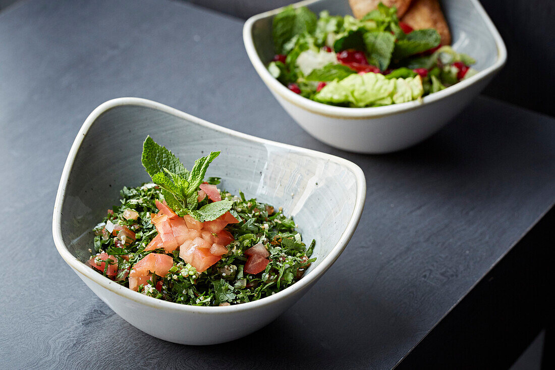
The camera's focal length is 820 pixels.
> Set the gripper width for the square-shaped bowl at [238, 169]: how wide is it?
18.7 cm
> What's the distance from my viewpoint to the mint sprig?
47.5 cm
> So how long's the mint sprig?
6.0 cm
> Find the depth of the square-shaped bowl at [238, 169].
54.9 cm
